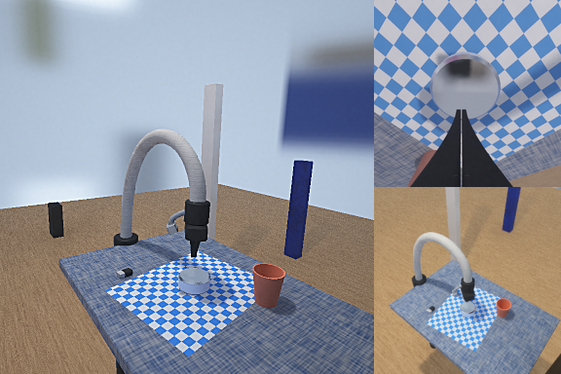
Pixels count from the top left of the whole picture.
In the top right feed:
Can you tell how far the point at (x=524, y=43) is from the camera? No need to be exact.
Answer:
138 millimeters.
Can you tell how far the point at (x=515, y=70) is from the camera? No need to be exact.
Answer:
153 millimeters.
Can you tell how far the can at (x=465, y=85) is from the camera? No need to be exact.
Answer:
124 millimeters.
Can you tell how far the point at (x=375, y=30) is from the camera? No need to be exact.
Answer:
130 millimeters.
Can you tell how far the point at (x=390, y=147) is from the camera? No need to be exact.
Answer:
221 millimeters.
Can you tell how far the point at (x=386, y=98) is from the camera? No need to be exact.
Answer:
170 millimeters.
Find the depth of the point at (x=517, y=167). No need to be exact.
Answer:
250 millimeters.
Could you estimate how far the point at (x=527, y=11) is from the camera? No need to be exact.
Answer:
125 millimeters.
